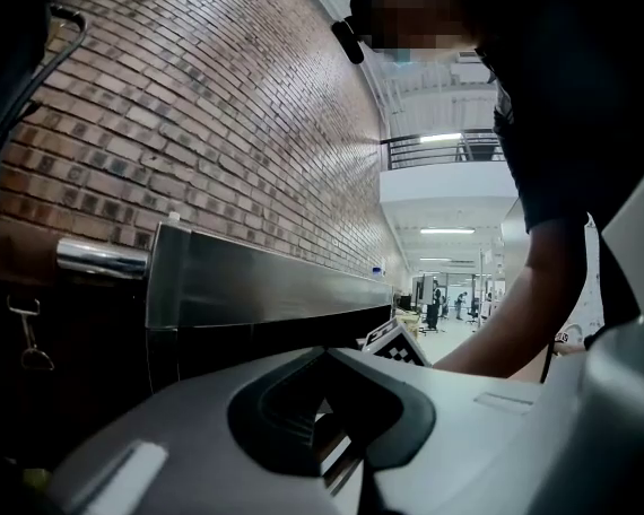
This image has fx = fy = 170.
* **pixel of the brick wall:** (224, 128)
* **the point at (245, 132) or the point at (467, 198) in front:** The point at (245, 132)
